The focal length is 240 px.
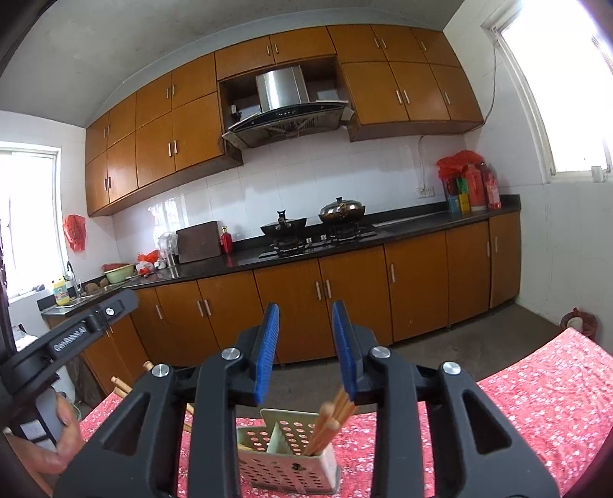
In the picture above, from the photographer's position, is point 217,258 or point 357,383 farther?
point 217,258

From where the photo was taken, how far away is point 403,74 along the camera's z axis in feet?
4.181

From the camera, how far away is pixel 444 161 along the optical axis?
5.323 feet

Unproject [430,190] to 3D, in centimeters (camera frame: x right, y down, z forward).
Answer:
(103.6, -48.5, 174.5)

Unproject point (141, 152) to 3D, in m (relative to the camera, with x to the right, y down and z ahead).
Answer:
(-1.311, -0.768, 1.433)

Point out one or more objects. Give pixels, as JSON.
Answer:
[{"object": "red floral tablecloth", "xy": [536, 402]}, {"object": "beige perforated utensil holder", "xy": [287, 464]}]

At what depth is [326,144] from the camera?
1740mm

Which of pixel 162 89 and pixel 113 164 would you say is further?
pixel 113 164

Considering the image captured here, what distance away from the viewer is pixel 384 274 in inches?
51.01

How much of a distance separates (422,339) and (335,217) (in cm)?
101.3

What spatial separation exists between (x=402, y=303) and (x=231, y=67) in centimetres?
203.4

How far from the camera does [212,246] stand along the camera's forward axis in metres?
1.819

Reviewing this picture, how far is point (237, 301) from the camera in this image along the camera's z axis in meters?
1.350

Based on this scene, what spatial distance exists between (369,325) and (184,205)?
5.778ft

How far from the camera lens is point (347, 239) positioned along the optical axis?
137.8cm

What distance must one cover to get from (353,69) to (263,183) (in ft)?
3.698

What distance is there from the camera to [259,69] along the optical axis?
1.320 meters
